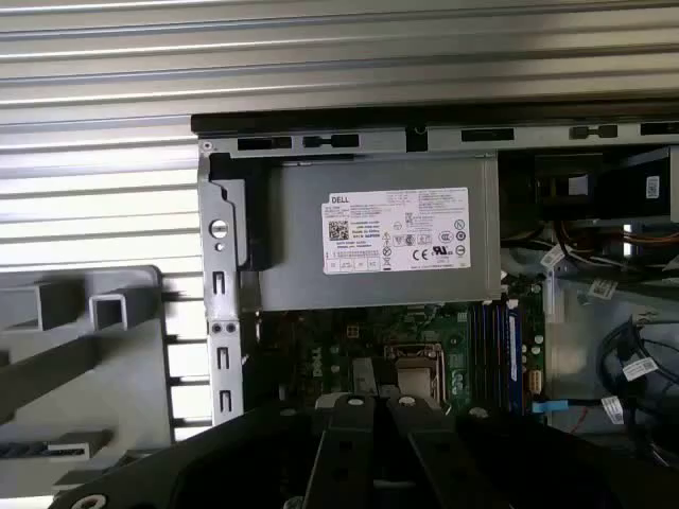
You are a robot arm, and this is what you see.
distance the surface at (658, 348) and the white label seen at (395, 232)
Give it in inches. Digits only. 12.9
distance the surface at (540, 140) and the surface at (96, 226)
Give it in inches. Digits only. 14.3
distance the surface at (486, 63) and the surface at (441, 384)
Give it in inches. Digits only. 11.3
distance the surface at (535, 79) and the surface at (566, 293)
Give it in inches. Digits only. 7.7
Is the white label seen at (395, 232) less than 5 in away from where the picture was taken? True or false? false
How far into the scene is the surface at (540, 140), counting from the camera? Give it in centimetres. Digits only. 21.1
